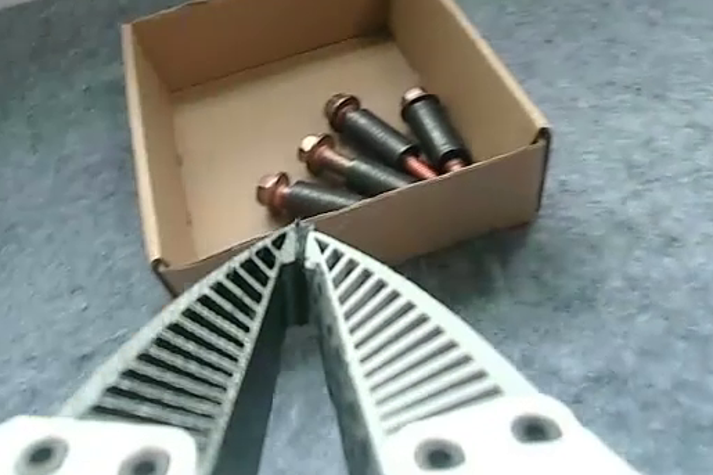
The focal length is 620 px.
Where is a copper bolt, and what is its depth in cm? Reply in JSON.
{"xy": [273, 184], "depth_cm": 26.9}
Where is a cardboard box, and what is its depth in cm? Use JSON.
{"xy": [233, 72], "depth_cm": 35.1}
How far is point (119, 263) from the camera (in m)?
0.280
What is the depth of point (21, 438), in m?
0.073
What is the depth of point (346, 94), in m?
0.301
